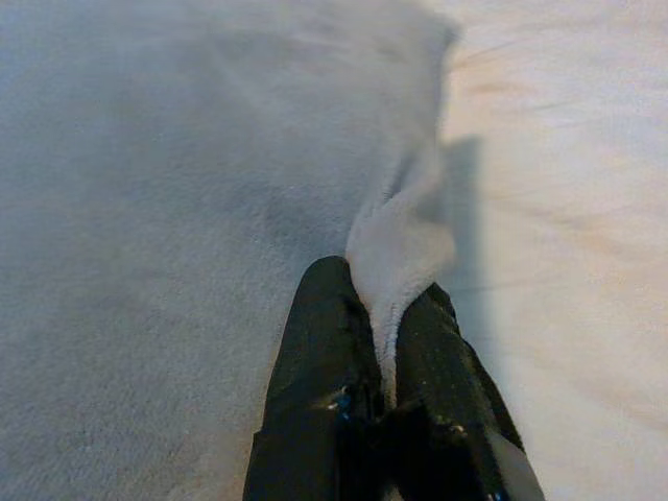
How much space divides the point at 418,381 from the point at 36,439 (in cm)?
6.8

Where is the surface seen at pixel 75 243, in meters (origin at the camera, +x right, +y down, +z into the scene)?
(-0.059, -0.001, 0.097)

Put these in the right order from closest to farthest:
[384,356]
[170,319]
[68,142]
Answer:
[384,356]
[170,319]
[68,142]

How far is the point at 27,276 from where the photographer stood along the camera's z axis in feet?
0.30

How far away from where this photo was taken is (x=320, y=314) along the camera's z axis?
0.227ft

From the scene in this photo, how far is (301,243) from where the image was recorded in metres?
0.10

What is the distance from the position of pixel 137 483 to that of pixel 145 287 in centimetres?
3.8

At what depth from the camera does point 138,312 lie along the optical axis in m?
0.09

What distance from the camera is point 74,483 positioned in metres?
0.07

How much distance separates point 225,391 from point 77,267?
1.76 inches

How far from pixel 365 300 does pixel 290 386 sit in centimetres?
2.0

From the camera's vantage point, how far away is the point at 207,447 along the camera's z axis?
0.248ft

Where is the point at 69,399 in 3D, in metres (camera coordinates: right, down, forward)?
(-0.048, 0.028, 0.078)

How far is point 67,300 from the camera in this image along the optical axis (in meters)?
0.09

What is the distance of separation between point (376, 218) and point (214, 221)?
39 mm

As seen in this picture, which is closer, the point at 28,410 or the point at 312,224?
the point at 28,410

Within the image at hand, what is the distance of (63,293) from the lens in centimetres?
9.0

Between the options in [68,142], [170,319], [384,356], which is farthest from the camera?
[68,142]

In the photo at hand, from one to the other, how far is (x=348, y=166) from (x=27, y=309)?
7.8cm

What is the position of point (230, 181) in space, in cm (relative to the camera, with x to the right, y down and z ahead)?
(-2.6, -1.7, 10.7)

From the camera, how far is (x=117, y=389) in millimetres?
79

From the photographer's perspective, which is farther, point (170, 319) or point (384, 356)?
point (170, 319)

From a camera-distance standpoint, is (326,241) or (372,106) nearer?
(326,241)
